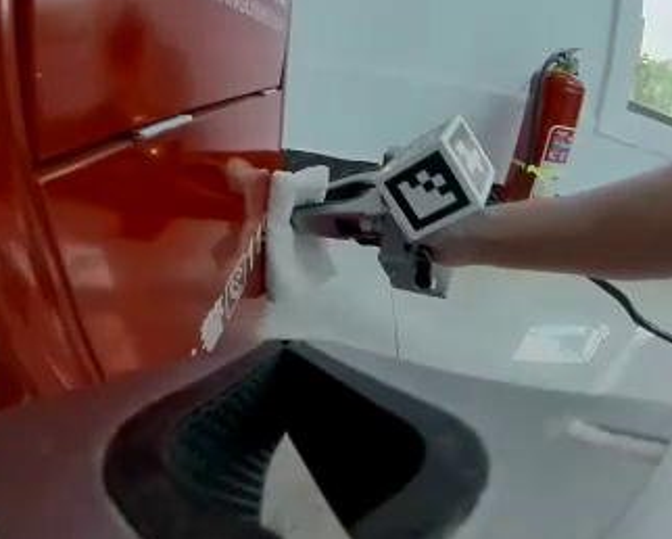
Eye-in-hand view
### How far is pixel <59, 243> from me, looking through this camera? Give it in centimetres.
6.5

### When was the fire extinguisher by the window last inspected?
I can't tell from the photo when it was last inspected.

### Can you tell how far the extinguisher at <547, 126> is from the camera? Give it in centimetres.
59.9

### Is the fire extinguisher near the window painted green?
No, it's red.

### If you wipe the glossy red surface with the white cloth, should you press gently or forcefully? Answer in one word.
Gently

### Could you estimate how far pixel <65, 9> is from the camera? Give it in centimetres.
4.0

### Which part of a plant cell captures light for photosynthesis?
The chloroplast

### how far apart the box at <111, 67> and the extinguisher at <547, 126>
Give it in centimetres.
79.7

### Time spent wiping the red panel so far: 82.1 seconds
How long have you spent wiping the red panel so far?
I have spent 82.1 seconds wiping the red panel so far.

